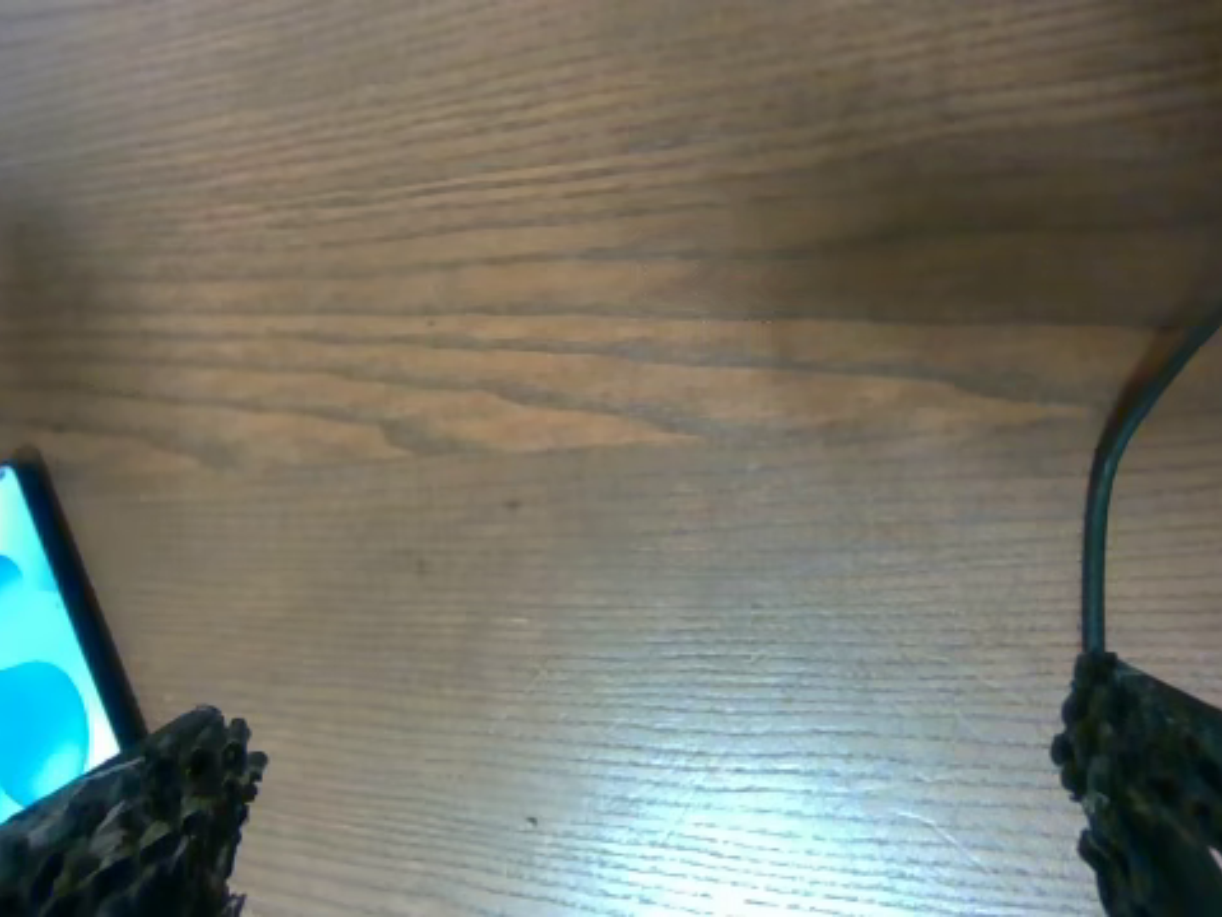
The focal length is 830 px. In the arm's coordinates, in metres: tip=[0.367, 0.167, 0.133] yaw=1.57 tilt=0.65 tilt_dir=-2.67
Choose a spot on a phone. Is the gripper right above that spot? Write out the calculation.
Phone: pixel (49, 714)
Where the gripper would land: (790, 653)
Gap right in the picture ~ -0.270 m
Gap up in the picture ~ -0.032 m
Picture right, in the arm's axes = (cos(yaw), sin(yaw)) = (cos(1.57), sin(1.57)) = (0.001, 1.000)
Picture up, in the arm's axes = (-sin(yaw), cos(yaw)) = (-1.000, 0.001)
Move = gap right * picture right + gap up * picture up = -0.270 * (0.001, 1.000) + (-0.032) * (-1.000, 0.001) = (0.032, -0.270) m
Goal = tip + move = (0.367, 0.167) + (0.032, -0.270) = (0.399, -0.103) m
Length of the move = sqrt(0.032**2 + (-0.270)**2) = 0.272 m
Lined up (within 0.02 m)? 0.272 >= 0.02, so no
